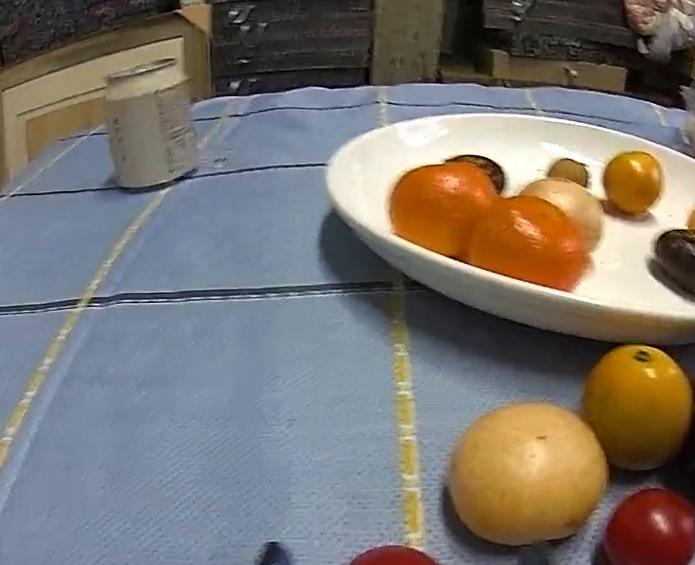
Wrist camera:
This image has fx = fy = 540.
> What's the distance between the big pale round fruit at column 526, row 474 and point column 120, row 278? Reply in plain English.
My estimate is 22.8 centimeters.
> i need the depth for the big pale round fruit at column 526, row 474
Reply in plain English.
That's 12.3 centimeters.
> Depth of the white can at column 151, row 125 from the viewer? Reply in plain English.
35.6 centimeters.
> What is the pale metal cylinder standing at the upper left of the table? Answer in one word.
Can
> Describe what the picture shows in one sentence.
A table covered with a blue cloth holds a white dish of orange, yellow and dark round produce, with more round produce in front of it and a pale can off to the left.
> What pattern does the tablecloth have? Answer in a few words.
Crossing yellow and dark lines
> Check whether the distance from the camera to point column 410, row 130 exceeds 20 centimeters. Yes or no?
Yes.
